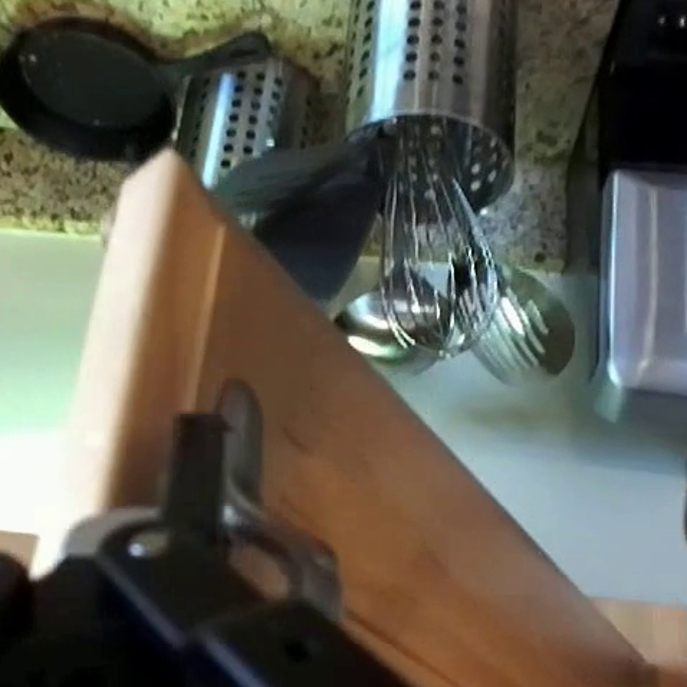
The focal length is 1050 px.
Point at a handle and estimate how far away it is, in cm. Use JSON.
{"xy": [242, 51], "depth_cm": 84.1}
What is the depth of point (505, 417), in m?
0.851
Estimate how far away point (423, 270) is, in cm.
74.5
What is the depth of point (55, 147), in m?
0.957
